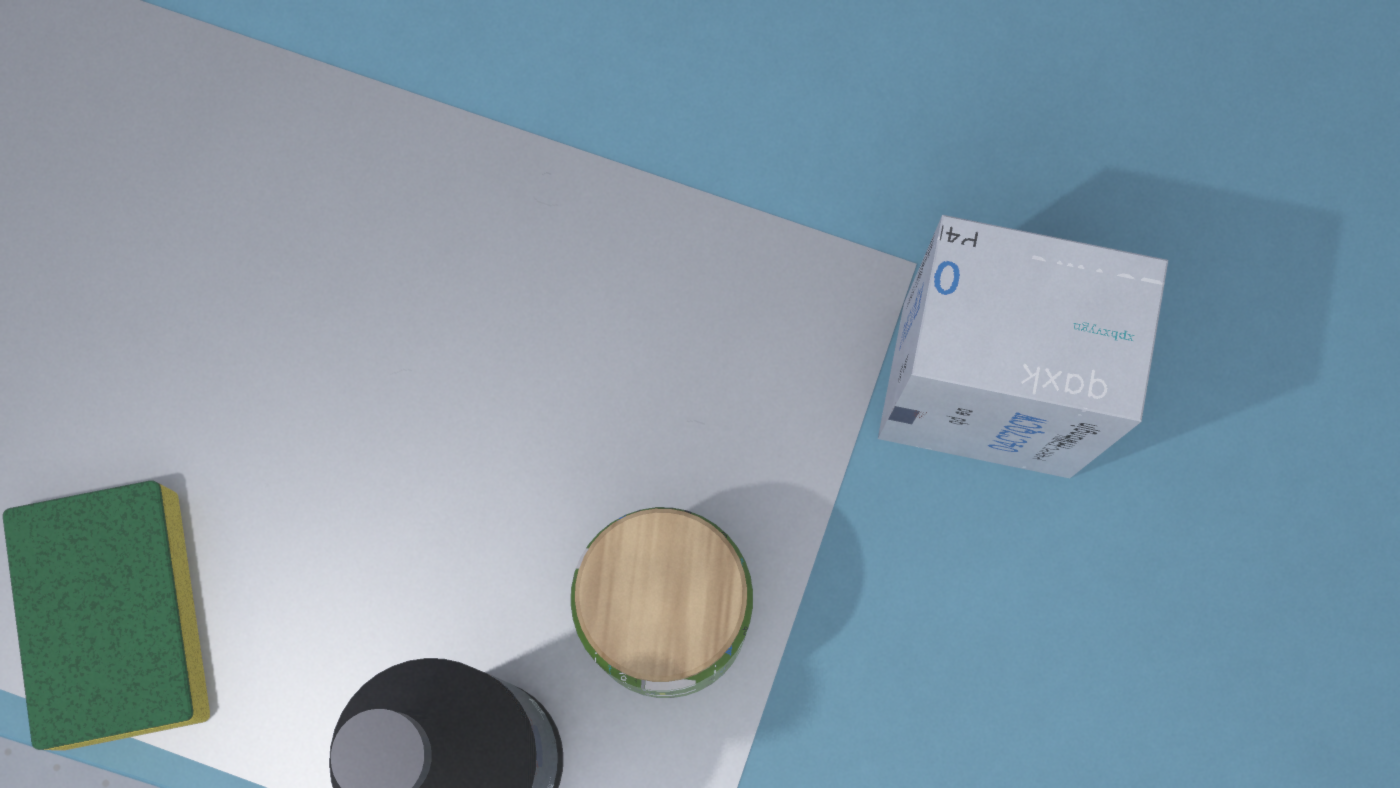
Depth estimate for the jar seen at (662, 601), please.
1: 3026 millimetres
2: 5903 millimetres
3: 795 millimetres
4: 1552 millimetres
=> 3
What distance is the sponge seen at (105, 616) from the camera at?
1: 876 millimetres
2: 476 millimetres
3: 141 millimetres
4: 259 millimetres
=> 1
I'm checking: the box seen at (1022, 348) further than 1000 millimetres from the camera?
1: No
2: Yes
=> 1
Point (24, 755) vs point (111, 664): how much deeper into the scene is the first?
1: 1237 millimetres
2: 714 millimetres
=> 2
Give me the range from the camera to point (108, 329).
1: 1596 millimetres
2: 941 millimetres
=> 2
Would you say point (421, 324) is behind point (502, 717), depth-wise, from the camera's view?
1: No
2: Yes
=> 2
Work out how far the box seen at (1022, 348) is from the sponge seen at (105, 616).
1: 1866 millimetres
2: 439 millimetres
3: 1152 millimetres
4: 711 millimetres
=> 2
